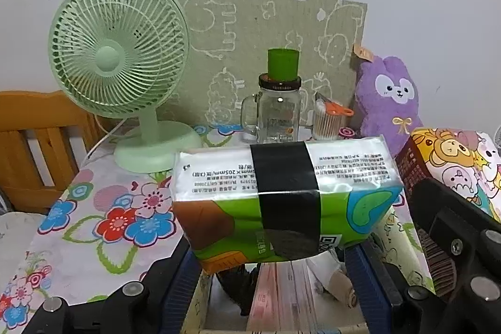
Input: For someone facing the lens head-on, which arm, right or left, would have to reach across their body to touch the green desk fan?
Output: left
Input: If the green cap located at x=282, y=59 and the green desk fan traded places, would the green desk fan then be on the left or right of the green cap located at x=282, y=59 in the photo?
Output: right
